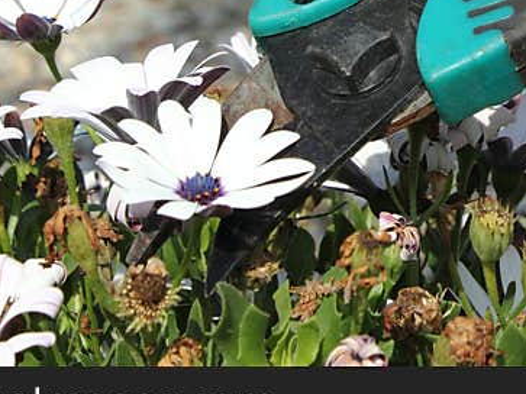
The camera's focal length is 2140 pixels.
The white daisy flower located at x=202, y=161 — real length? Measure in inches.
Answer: That's around 2.1 in.
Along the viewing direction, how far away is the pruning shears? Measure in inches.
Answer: Estimated at 22.5 in.
